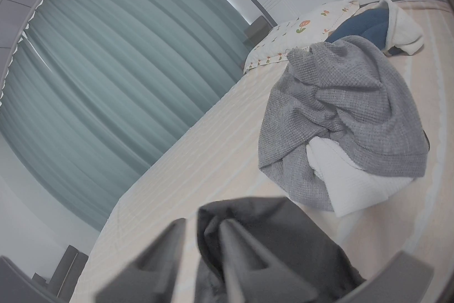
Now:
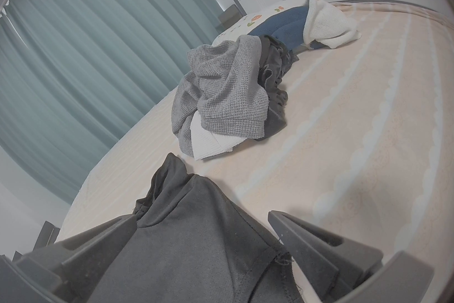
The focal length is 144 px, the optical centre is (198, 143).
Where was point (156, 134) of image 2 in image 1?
[211, 165]
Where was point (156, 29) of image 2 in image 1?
[183, 48]
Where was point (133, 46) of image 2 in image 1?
[161, 67]
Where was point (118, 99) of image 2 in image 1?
[148, 123]
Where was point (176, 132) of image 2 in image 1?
[266, 166]
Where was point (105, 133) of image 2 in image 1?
[134, 158]
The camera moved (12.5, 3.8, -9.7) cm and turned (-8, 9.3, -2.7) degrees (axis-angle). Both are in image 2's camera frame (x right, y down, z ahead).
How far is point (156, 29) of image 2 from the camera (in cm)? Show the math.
Same point in image 1: (183, 48)
Lens distortion: too large to triangulate
Estimated depth ≈ 105.3 cm
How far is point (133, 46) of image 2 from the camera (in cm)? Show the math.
Same point in image 1: (161, 67)
Lens distortion: too large to triangulate
Estimated depth ≈ 108.4 cm
